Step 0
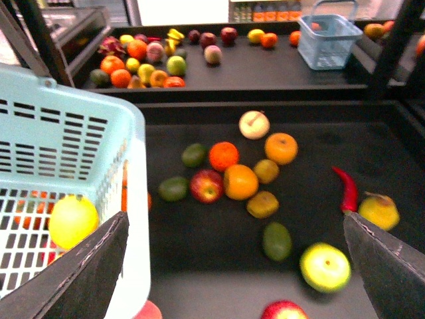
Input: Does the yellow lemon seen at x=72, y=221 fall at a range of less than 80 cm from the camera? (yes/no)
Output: Yes
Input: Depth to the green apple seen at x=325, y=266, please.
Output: About 48.5 cm
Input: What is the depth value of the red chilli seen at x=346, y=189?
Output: About 67.5 cm
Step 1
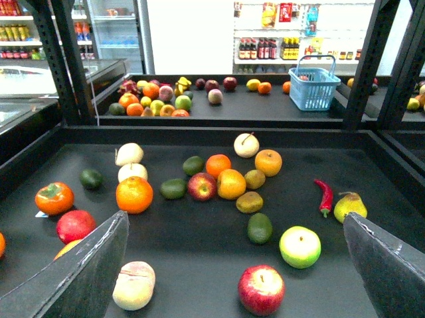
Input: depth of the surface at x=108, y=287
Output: About 9.0 cm
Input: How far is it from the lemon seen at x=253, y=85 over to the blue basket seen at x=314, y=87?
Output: About 46.2 cm
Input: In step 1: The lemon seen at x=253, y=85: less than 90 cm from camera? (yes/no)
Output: No
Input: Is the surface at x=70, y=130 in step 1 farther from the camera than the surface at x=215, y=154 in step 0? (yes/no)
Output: Yes
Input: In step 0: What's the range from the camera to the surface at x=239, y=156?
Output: About 75.4 cm
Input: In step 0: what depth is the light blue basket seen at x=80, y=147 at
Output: About 40.6 cm
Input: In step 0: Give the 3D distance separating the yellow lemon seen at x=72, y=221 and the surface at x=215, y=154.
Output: About 42.8 cm
